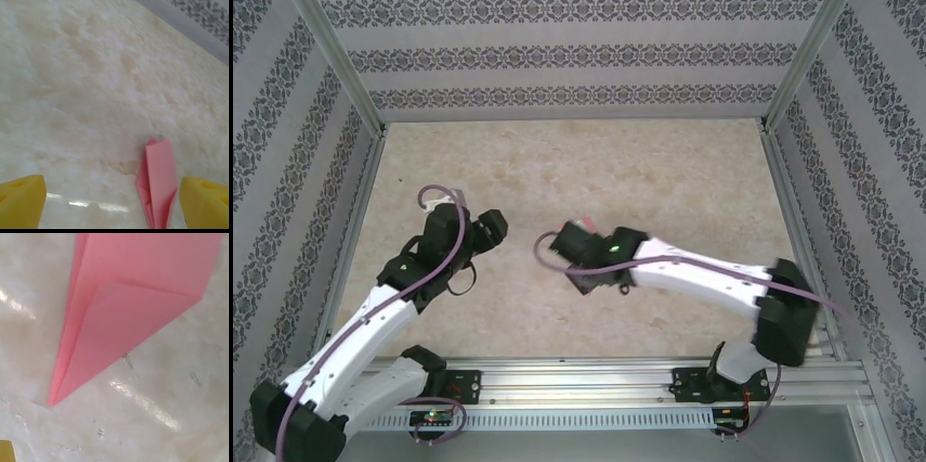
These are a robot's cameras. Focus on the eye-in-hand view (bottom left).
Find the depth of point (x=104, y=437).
22.4 centimetres.
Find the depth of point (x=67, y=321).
21.1 centimetres.
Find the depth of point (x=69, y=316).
21.1 centimetres.
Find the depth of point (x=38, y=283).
20.9 centimetres.
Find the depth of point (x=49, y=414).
21.5 centimetres.
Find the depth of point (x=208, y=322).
23.4 centimetres.
